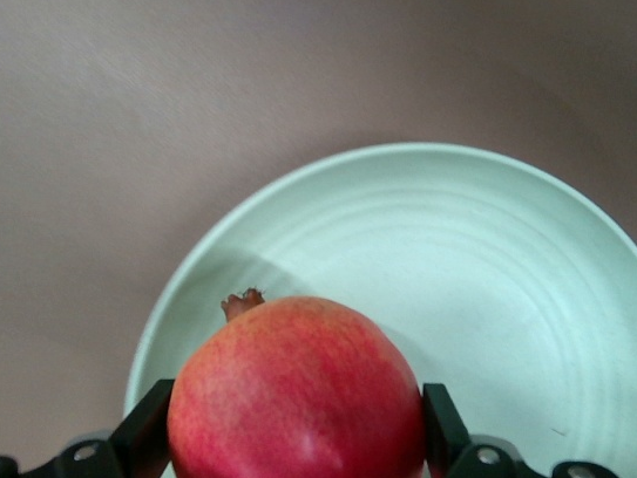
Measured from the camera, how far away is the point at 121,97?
0.192 m

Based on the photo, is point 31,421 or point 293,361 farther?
point 31,421

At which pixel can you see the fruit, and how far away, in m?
(298, 407), 0.115 m

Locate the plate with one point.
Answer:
(520,301)

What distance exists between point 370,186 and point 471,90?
65mm

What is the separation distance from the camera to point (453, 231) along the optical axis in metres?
0.193

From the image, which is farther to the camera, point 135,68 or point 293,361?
point 135,68

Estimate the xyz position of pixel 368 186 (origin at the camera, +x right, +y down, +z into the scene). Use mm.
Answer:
(21, -21, 184)

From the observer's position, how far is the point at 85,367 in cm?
19.7

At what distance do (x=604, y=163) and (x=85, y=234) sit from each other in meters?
0.231

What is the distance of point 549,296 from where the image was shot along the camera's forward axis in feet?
0.644

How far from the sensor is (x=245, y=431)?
114 millimetres

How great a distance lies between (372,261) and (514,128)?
0.287ft

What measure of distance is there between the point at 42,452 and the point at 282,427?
0.145m

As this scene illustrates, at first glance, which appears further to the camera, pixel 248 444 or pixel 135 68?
pixel 135 68

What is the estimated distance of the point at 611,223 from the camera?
0.566 feet

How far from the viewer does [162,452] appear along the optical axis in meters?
0.137

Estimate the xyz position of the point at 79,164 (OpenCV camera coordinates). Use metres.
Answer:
(-0.100, -0.031, 0.193)

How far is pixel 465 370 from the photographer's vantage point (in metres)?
0.199
